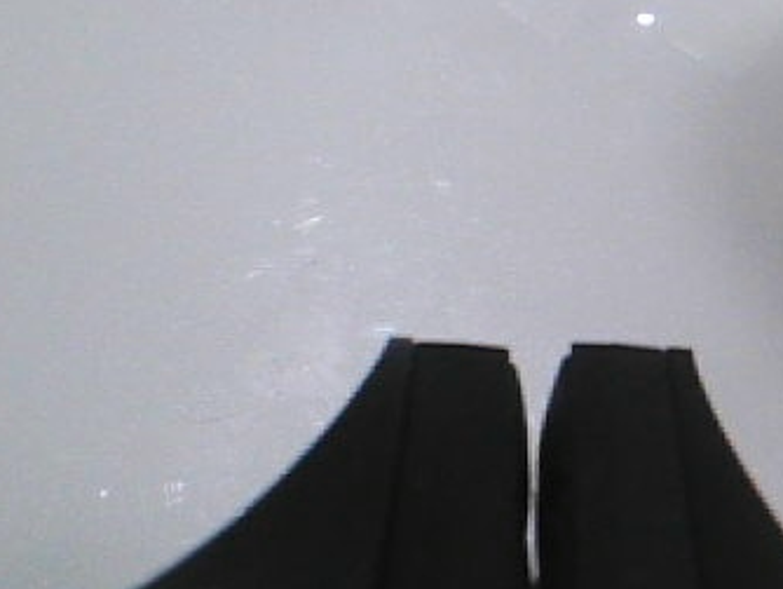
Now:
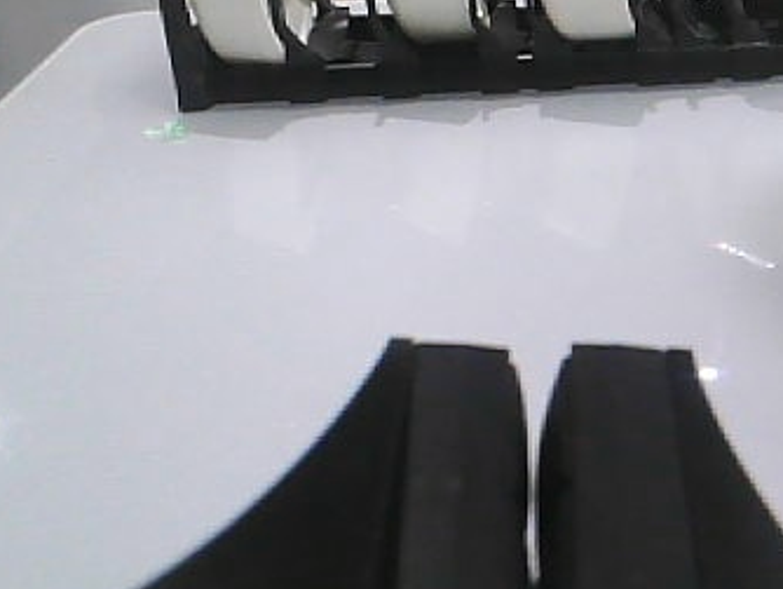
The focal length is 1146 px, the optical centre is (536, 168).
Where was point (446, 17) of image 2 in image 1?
out of view
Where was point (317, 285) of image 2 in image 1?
[231, 131]
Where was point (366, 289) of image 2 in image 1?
[286, 147]
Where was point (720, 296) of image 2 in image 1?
[673, 213]
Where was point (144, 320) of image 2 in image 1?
[30, 156]
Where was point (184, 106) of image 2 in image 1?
out of view
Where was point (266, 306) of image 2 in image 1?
[170, 155]
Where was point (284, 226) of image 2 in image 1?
[199, 35]
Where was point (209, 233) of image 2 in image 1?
[112, 34]
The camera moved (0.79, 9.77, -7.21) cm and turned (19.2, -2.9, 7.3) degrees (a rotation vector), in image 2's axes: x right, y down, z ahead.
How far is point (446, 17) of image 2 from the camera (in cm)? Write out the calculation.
Same point in image 1: out of view, so can't triangulate
Depth ≈ 69.4 cm
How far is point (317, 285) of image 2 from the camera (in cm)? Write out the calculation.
Same point in image 1: (231, 131)
Lens distortion: small
With the camera's turn undone = (231, 131) rotated by (-19.2, 2.9, -7.3) degrees = (301, 561)
Shift in y = 561 - 285 = 276 px
Pixels from centre = 561 - 168 = 393 px
Depth = (focal length × move down - pixels from centre × move ahead) / shift = (1146 × 9.77 - 393 × (-7.21)) / 276 = (11196.42 - (-2833.53)) / 276 = 14029.95 / 276 = 50.8 cm
